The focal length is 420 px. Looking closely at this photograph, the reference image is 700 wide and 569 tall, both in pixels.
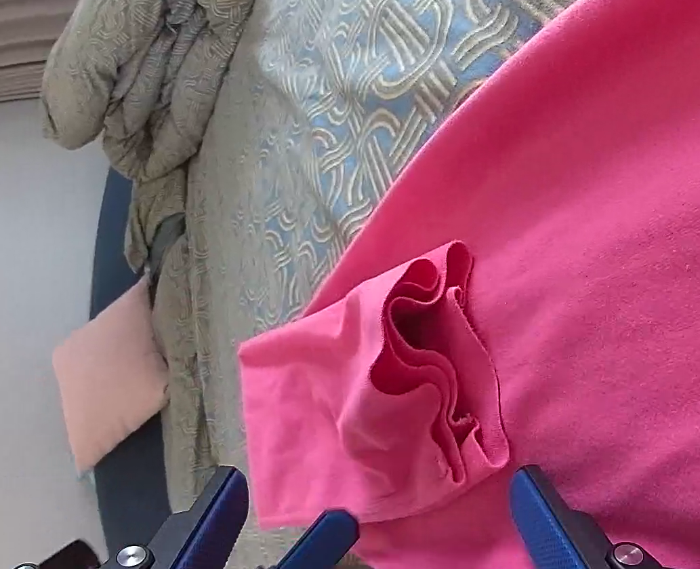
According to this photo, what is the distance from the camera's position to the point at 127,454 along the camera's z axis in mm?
929

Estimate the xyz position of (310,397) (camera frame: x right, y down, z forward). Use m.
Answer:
(-0.021, 0.058, 0.209)

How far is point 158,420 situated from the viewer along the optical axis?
96.3 cm

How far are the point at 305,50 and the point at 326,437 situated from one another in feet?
1.009

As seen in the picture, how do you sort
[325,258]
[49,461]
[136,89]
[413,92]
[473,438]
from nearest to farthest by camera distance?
[473,438] → [413,92] → [325,258] → [136,89] → [49,461]

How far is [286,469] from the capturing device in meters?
0.220

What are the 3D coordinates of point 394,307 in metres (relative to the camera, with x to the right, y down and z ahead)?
(0.014, 0.007, 0.131)

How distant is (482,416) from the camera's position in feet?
0.380

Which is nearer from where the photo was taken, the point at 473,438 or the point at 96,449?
the point at 473,438

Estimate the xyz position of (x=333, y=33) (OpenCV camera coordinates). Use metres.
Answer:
(-0.015, -0.187, 0.268)

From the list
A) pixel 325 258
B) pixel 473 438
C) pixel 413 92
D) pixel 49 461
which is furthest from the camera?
pixel 49 461

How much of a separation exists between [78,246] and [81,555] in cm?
146.1

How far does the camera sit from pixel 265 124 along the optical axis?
42.1 cm

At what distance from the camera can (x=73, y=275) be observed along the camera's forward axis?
4.012 feet

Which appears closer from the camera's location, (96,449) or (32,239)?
(96,449)

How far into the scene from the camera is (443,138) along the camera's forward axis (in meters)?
0.125

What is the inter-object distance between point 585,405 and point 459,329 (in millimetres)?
48

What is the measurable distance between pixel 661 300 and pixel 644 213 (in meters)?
0.019

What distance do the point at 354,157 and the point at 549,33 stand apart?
15.2cm

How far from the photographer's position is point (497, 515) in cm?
11.0

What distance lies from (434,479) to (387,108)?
170 millimetres

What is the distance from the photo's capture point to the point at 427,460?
13.0 cm
